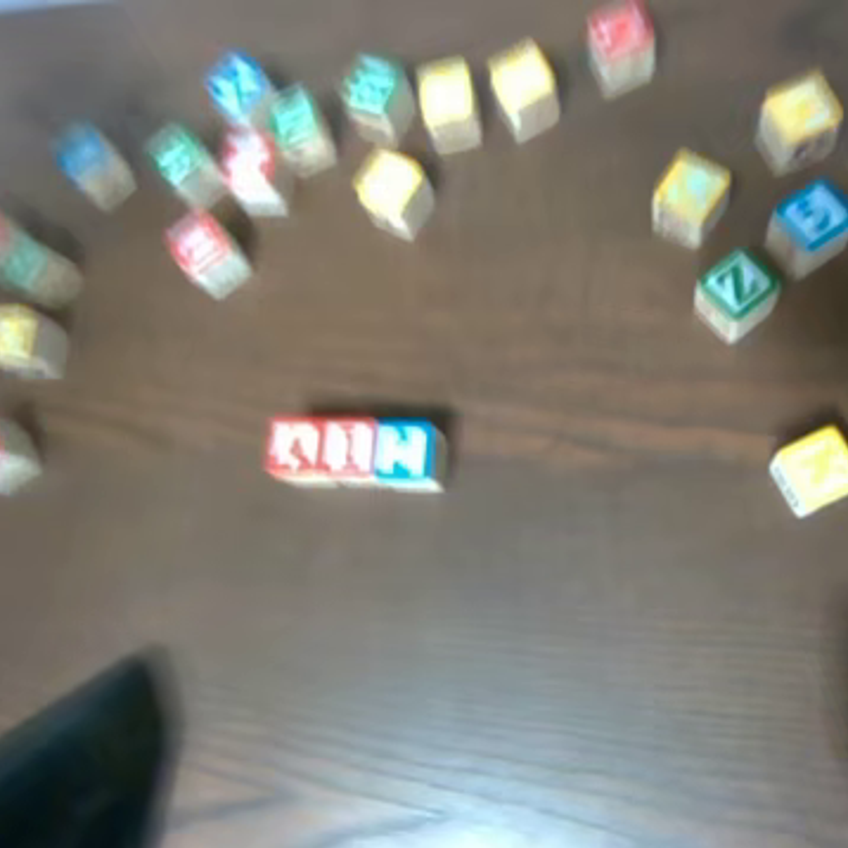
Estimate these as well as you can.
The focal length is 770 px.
Prompt: Measured horizontally, which is nearer the left border of the photo: the yellow block located at (816, 465) or the red-edged block located at (621, 34)?
Response: The red-edged block

Prompt: If the yellow block located at (816, 465) is going to bump into the red-edged block located at (621, 34) by moving sideways, it has to move which way in the picture, left or right?
Response: Left

Prompt: Suppose the image is rotated 180 degrees. Which of the yellow block located at (816, 465) or the green-edged block located at (742, 283) would end up nearer the bottom edge?
Response: The green-edged block

Prompt: If this picture were rotated 90 degrees counterclockwise, which of the red-edged block located at (621, 34) or the yellow block located at (816, 465) would be further left?
Response: The red-edged block

Prompt: Going from the top of the image toward the bottom, which do you get to later: the green-edged block located at (742, 283) or the red-edged block located at (621, 34)?
Response: The green-edged block

